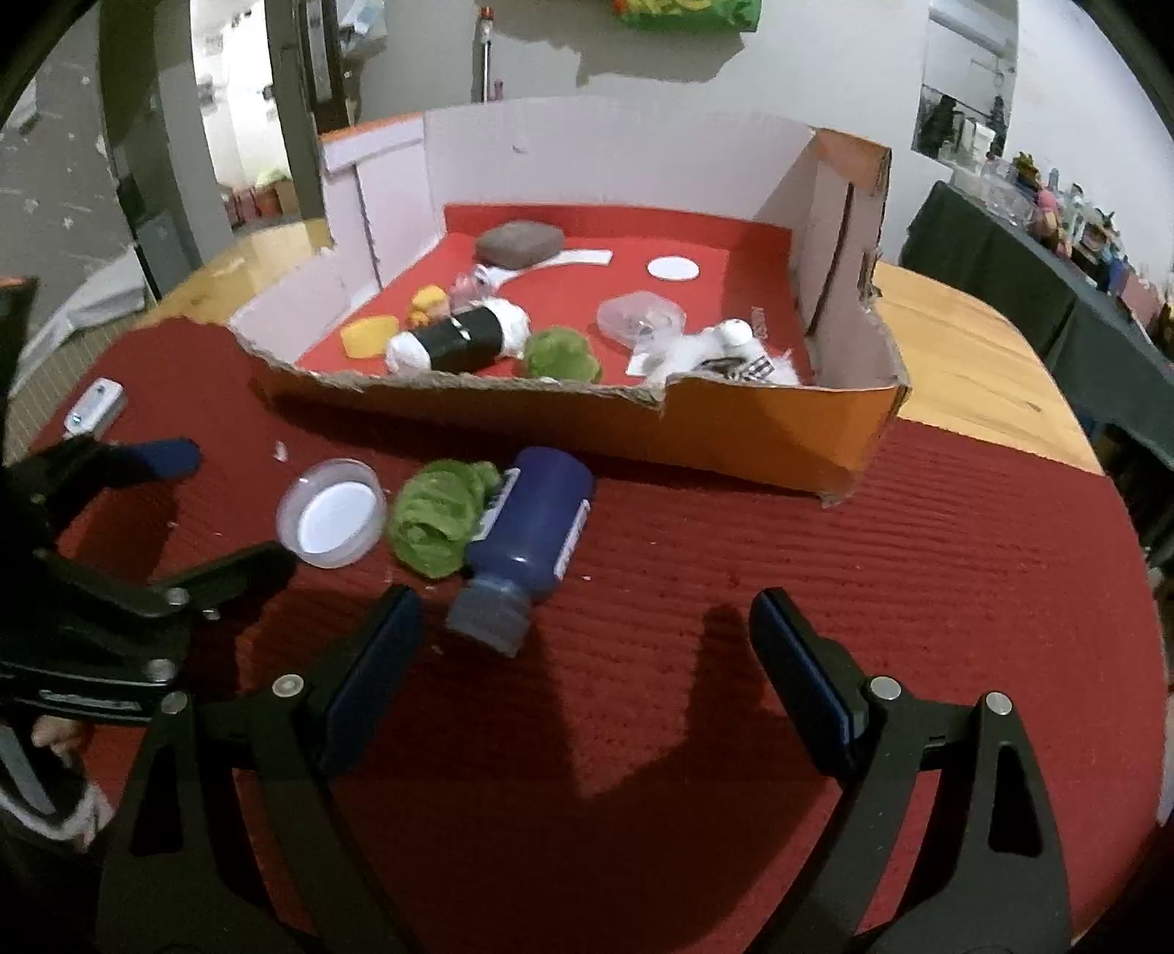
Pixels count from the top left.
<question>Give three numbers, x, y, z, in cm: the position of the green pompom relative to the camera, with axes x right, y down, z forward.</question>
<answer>[-3.8, 0.9, 11.7]</answer>
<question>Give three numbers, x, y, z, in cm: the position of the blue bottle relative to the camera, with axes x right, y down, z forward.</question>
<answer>[-1.1, 0.9, 11.4]</answer>
